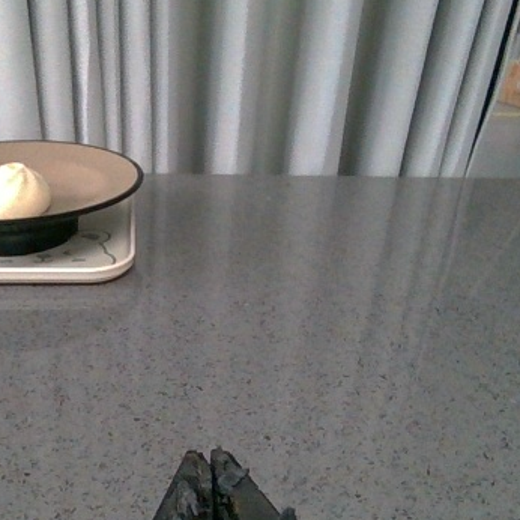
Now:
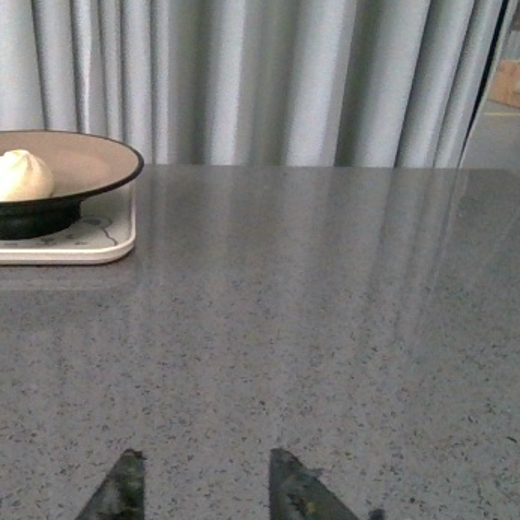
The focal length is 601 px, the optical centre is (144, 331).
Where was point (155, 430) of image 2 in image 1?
[155, 469]
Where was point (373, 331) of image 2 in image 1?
[382, 356]
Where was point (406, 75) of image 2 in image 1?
[412, 83]
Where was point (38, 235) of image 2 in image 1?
[34, 251]
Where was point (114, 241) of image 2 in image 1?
[113, 258]
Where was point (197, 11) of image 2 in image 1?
[198, 18]
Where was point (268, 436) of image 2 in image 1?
[274, 475]
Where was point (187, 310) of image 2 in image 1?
[188, 333]
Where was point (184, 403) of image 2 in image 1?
[185, 438]
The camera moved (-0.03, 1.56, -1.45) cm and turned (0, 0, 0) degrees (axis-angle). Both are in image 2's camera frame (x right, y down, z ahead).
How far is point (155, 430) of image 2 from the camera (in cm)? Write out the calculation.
Match in image 1: (155, 469)
Lens distortion: small
Corrected for the turn = (155, 469) rotated by (0, 0, 0) degrees = (155, 469)
Disparity in y = 469 - 430 = 39 px
Pixels from centre = 469 - 331 = 138 px
Depth = (focal length * move down - pixels from centre * move ahead) / disparity = (601 * 1.56 - 138 * (-1.45)) / 39 = (937.56 - (-200.1)) / 39 = 1137.66 / 39 = 29.2 cm
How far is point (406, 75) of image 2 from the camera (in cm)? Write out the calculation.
Match in image 1: (412, 83)
Lens distortion: small
Corrected for the turn = (412, 83) rotated by (0, 0, 0) degrees = (412, 83)
Disparity in y = 83 - 75 = 8 px, too small to triangulate
Estimated depth ≈ 66.1 cm
